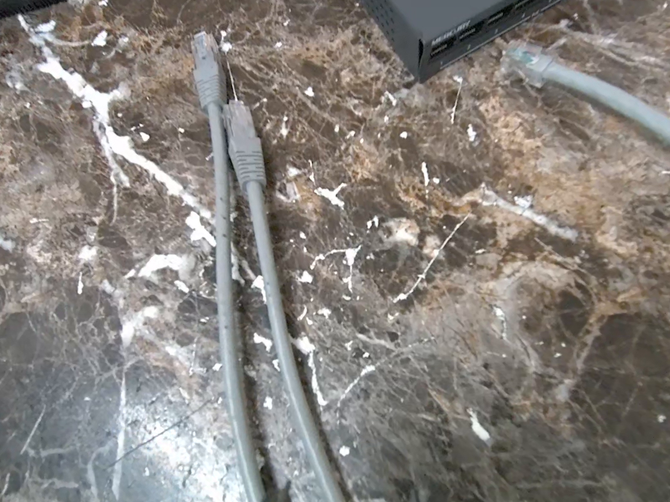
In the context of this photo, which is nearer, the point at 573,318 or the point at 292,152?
the point at 573,318

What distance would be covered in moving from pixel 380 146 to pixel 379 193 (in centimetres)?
2.2

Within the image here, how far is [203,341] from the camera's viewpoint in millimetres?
172

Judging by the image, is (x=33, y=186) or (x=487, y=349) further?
(x=33, y=186)

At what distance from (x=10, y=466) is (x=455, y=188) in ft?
0.696

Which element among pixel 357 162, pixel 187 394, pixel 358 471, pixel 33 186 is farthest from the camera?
pixel 33 186

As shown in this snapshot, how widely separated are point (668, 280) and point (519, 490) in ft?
0.300

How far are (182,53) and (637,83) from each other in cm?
21.8

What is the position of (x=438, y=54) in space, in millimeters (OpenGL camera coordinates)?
(46, 81, -186)

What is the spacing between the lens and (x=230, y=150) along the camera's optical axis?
0.614 ft

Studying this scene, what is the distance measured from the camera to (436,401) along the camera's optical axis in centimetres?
14.9

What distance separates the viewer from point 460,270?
163mm

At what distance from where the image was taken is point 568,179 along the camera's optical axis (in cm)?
16.8

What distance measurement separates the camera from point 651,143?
0.548 feet

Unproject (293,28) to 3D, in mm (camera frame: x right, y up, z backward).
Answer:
(-21, 106, -219)

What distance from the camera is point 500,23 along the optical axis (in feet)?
0.617

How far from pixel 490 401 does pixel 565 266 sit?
5.7 cm

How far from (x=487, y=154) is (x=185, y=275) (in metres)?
0.140

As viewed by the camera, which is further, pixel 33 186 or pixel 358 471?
pixel 33 186

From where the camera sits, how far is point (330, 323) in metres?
0.165

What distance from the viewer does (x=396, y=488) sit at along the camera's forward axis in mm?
142

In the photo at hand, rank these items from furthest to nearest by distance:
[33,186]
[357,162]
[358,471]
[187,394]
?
[33,186]
[357,162]
[187,394]
[358,471]

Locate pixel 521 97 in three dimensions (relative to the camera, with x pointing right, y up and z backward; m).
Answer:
(0.083, 0.064, -0.184)
